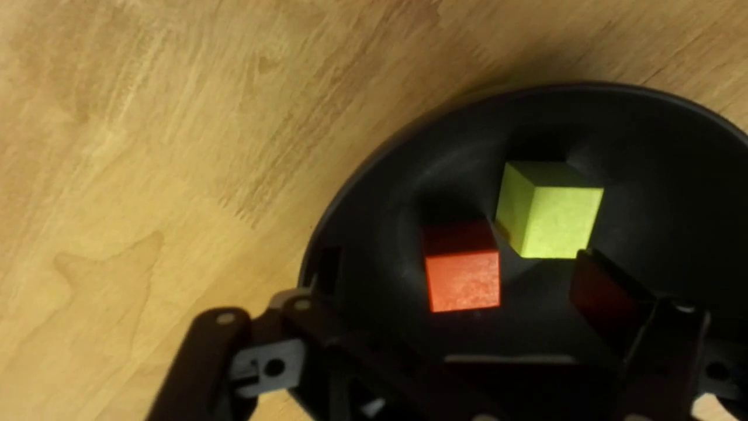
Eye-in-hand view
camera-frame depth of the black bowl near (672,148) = 17 cm
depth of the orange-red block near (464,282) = 19 cm
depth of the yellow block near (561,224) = 18 cm
